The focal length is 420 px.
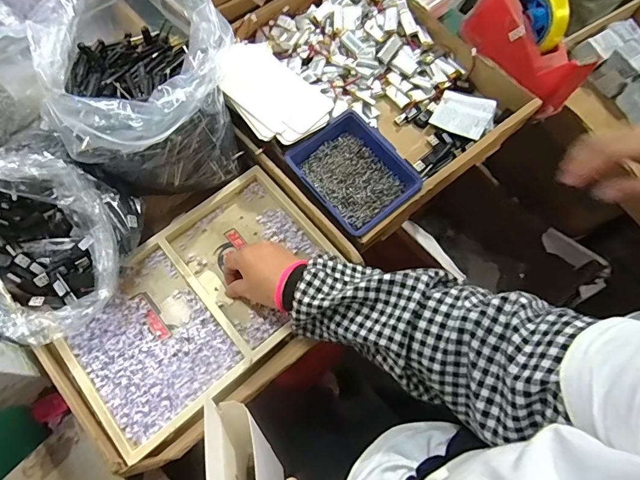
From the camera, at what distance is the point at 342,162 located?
0.57 m

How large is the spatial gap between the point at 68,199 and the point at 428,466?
0.45m

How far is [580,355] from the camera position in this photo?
28.0 cm

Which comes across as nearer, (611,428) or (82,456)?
(611,428)

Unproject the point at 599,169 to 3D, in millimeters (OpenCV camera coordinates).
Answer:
(251, -66, 424)

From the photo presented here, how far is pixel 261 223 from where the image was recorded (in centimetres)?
54.7

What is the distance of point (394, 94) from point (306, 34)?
160 mm

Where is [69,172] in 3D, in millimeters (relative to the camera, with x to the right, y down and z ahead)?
(-271, -73, 413)

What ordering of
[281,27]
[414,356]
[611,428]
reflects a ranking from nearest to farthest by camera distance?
1. [611,428]
2. [414,356]
3. [281,27]

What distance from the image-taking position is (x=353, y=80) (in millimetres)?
626

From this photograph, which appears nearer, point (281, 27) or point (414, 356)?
point (414, 356)

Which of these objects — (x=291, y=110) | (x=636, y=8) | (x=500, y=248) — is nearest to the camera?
(x=291, y=110)

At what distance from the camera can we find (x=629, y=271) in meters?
1.08

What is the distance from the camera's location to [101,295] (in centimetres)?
42.6

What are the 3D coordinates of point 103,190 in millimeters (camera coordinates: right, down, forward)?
(-255, -59, 455)

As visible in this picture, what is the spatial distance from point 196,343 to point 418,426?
0.25 meters

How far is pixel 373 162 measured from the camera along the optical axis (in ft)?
1.87

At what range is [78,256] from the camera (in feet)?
1.48

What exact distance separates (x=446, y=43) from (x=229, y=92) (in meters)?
0.36

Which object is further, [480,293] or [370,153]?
[370,153]

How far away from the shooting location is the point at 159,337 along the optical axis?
473mm

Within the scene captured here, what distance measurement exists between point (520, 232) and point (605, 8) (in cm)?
72.3

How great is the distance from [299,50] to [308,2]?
0.12 m
